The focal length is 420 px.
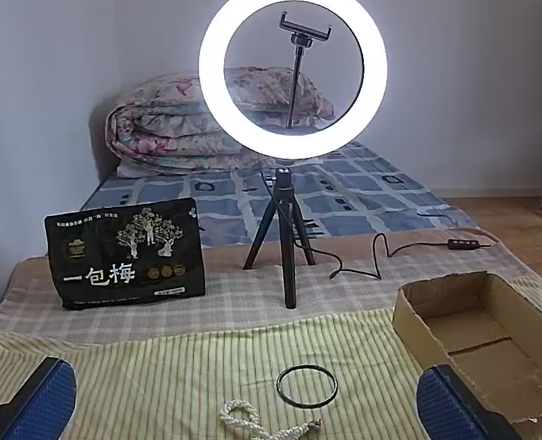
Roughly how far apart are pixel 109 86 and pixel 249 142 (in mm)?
1121

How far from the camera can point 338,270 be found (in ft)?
2.268

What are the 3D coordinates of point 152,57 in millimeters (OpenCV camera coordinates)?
(-495, -703, 1632)

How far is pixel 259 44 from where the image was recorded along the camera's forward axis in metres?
1.684

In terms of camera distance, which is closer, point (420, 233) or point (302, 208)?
point (420, 233)

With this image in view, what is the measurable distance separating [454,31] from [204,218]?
1.607m

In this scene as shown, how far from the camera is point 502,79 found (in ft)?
6.060

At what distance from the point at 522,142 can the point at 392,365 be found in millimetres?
2066

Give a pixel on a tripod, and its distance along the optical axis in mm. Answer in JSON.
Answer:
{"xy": [285, 208], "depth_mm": 623}

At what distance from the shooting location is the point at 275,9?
0.538 metres

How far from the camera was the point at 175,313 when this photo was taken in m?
0.583

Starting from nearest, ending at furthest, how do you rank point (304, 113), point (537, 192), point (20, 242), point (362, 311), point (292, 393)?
1. point (292, 393)
2. point (362, 311)
3. point (20, 242)
4. point (304, 113)
5. point (537, 192)

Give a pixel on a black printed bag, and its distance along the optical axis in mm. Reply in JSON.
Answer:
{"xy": [125, 252], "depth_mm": 590}

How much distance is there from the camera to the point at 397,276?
26.78 inches

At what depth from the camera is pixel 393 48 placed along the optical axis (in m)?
1.751

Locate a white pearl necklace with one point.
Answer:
[267, 438]

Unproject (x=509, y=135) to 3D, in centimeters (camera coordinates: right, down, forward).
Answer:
(130.5, -47.2, 197.2)

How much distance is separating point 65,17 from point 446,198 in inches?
74.70

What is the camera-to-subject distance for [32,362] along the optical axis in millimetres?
454

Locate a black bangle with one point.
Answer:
(306, 386)

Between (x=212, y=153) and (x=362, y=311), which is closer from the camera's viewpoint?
(x=362, y=311)
